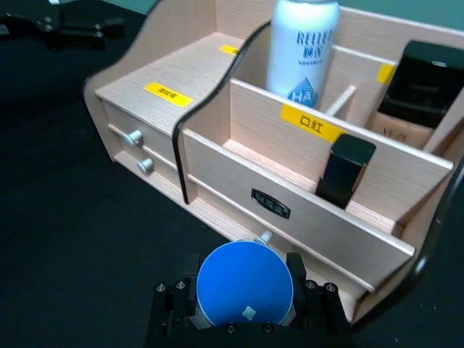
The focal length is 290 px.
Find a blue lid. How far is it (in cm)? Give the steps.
Position in the image: (243, 283)
Endpoints: (197, 283), (291, 281)
Span in pixels = sqrt((291 - 197)**2 + (283 - 281)**2) = 94 px
Real span ~ 4.6 cm
Distance from the camera = focal length * real span / span in pixels = 290 * 4.6 / 94 = 14.2 cm
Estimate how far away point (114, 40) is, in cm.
52.8
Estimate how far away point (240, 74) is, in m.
0.230
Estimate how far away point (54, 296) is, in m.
0.214
